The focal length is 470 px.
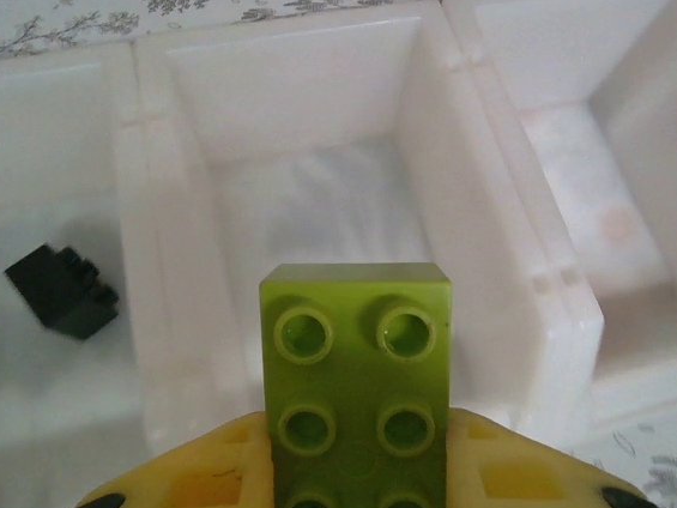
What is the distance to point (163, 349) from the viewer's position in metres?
0.137

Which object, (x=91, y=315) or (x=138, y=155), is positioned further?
(x=91, y=315)

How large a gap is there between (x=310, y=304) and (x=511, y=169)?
11.5 cm

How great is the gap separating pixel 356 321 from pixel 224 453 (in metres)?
0.030

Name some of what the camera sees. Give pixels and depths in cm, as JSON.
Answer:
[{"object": "black lego", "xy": [62, 295], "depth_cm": 18.8}, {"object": "green lego", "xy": [356, 387], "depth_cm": 7.7}]

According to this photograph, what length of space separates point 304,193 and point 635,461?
0.201 meters

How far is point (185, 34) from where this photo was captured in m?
0.178

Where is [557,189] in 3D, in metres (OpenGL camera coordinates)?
(0.118, 0.034, -0.247)

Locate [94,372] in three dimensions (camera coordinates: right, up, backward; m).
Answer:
(-0.108, -0.052, -0.207)

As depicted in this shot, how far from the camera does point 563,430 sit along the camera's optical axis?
167mm

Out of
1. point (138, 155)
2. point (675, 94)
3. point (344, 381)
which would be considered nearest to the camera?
point (344, 381)

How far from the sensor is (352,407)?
3.04 inches

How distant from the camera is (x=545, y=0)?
19.5cm

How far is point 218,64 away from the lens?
0.605ft

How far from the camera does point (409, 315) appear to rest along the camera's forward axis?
7.6cm

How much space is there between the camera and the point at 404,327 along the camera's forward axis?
0.076 metres

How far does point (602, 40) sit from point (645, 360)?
15.3 cm

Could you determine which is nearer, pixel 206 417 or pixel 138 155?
pixel 206 417
